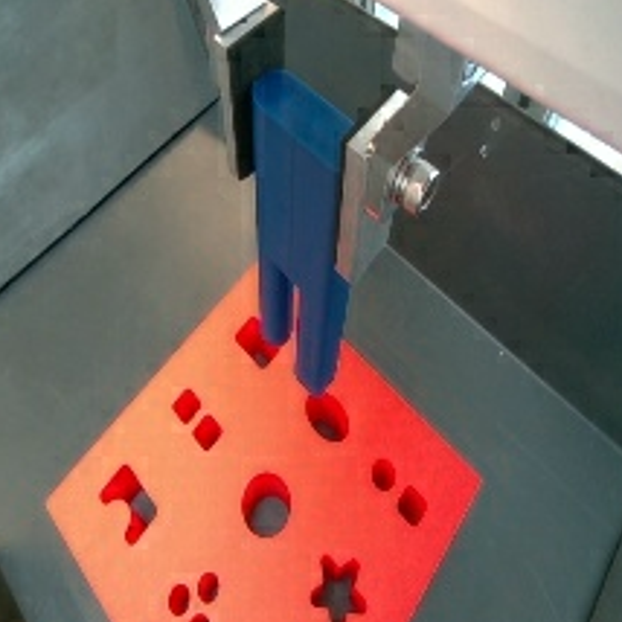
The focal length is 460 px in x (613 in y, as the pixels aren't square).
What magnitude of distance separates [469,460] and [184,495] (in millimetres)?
239

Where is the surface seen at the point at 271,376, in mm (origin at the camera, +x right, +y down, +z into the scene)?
(-33, 40, 372)

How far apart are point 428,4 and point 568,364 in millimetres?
396

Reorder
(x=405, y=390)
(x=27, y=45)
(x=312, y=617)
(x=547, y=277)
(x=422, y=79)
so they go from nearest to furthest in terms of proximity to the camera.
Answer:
(x=422, y=79) < (x=312, y=617) < (x=547, y=277) < (x=405, y=390) < (x=27, y=45)

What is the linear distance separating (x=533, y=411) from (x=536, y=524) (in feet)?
0.248

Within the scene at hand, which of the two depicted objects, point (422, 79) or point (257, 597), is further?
point (257, 597)

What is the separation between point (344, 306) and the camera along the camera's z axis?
16.3cm

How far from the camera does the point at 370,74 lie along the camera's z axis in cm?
41.6

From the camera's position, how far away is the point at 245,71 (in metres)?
0.131

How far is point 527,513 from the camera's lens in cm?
38.5

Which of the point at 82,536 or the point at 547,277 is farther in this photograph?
the point at 547,277

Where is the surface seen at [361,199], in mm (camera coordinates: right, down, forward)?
(13, -21, 116)

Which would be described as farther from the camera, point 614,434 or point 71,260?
point 71,260

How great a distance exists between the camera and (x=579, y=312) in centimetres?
37.8

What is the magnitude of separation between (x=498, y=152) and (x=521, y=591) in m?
0.255

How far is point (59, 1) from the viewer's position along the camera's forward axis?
1.529 feet

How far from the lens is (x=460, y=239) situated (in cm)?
42.4

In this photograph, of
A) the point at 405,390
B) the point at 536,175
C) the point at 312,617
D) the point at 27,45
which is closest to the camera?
the point at 312,617

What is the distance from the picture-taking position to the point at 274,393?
366mm

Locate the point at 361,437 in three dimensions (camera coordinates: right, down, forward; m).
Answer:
(0.038, 0.073, 0.354)

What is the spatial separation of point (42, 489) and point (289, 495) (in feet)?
0.717

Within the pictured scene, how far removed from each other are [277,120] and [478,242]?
0.327m

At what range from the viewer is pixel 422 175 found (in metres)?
0.109
